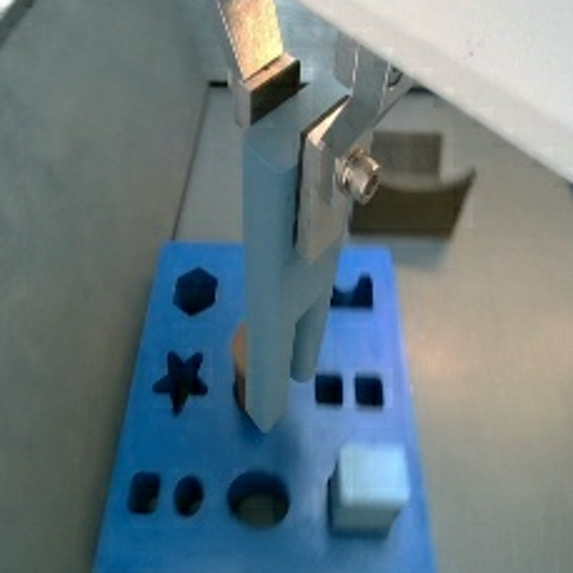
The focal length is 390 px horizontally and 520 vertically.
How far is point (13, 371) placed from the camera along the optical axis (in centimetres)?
28.6

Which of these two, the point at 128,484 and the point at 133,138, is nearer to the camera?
the point at 128,484

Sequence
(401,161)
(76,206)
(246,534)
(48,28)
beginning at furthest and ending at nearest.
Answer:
(401,161) → (48,28) → (76,206) → (246,534)

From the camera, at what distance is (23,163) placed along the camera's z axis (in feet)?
1.10

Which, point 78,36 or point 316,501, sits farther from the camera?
point 78,36

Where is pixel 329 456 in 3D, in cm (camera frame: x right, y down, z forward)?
(3.2, 9.7, 29.8)

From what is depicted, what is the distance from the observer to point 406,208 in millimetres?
441

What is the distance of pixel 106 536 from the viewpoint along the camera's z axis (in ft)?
0.88

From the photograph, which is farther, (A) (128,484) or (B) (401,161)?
(B) (401,161)

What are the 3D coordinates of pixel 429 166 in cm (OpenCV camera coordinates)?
(18.1, -11.5, 50.9)

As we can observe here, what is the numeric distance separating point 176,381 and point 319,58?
44.0 cm

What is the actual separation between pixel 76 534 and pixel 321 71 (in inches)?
21.33

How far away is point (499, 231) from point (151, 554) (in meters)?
0.45

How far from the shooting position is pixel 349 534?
0.27 m

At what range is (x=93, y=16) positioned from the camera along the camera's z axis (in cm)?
44.8

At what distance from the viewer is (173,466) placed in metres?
0.29

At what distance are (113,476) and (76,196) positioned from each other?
206 mm

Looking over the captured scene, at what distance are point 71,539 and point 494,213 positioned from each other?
510 mm

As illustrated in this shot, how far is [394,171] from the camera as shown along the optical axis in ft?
1.67

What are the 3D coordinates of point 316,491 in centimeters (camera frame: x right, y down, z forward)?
(2.2, 11.2, 28.6)

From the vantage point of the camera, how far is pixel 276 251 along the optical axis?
0.15 meters

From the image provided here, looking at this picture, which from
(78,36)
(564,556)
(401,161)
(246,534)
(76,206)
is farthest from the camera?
(401,161)

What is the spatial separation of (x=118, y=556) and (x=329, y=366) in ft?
0.62
